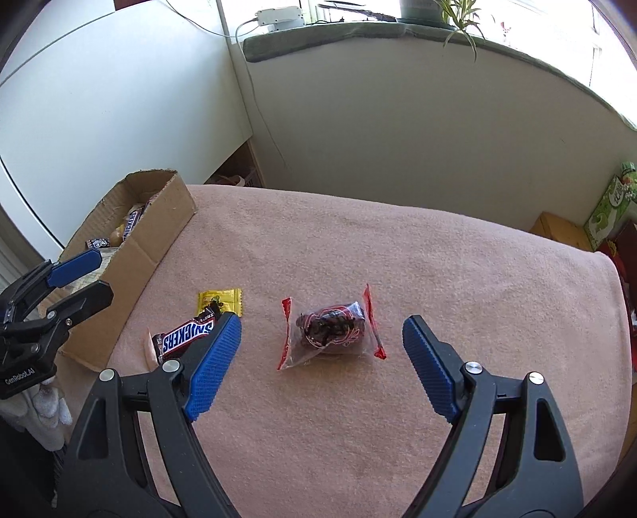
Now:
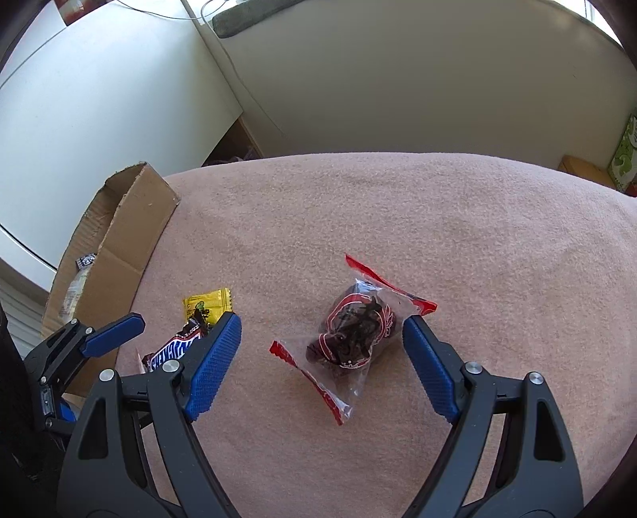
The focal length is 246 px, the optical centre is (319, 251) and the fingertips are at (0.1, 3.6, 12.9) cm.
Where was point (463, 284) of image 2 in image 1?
[418, 306]
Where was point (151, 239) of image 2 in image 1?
[168, 238]
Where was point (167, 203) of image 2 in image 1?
[187, 210]
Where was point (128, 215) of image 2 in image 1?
[155, 213]
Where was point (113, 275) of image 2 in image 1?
[133, 262]
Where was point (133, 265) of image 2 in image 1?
[151, 258]
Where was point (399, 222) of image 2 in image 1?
[377, 258]
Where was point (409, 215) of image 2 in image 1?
[385, 253]
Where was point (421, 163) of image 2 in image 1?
[400, 215]
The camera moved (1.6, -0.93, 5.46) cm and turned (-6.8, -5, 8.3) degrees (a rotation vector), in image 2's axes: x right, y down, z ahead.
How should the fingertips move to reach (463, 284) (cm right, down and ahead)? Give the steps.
In image 1: (418, 306)
Lens distortion: significant, but it mostly cancels in the depth
Corrected for the turn = (418, 306) rotated by (6.8, 5, -8.3) degrees = (447, 261)
Parallax in y = 261 - 284 = -23 px
Pixels from centre = 261 - 251 = 10 px
Depth = (focal length * move down - pixels from centre * move ahead) / parallax = (246 * (-0.93) - 10 * 5.46) / (-23) = (-228.78 - 54.6) / (-23) = -283.38 / (-23) = 12.3 cm
Right of the camera: about 8.3 cm
Down from the camera: about 1.9 cm
Offset = (right, down, depth) - fingertips = (8.3, 1.9, 12.3) - (0.1, 3.6, 12.9) = (8.2, -1.7, -0.6) cm
Would closing now pinch that exact spot? no
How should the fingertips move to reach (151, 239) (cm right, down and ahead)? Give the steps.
In image 1: (168, 238)
Lens distortion: too large to triangulate
Depth: about 21.3 cm
Right of the camera: about -17.6 cm
Down from the camera: about -1.2 cm
Offset = (right, down, depth) - fingertips = (-17.6, -1.2, 21.3) - (0.1, 3.6, 12.9) = (-17.7, -4.8, 8.4) cm
Would closing now pinch that exact spot? no
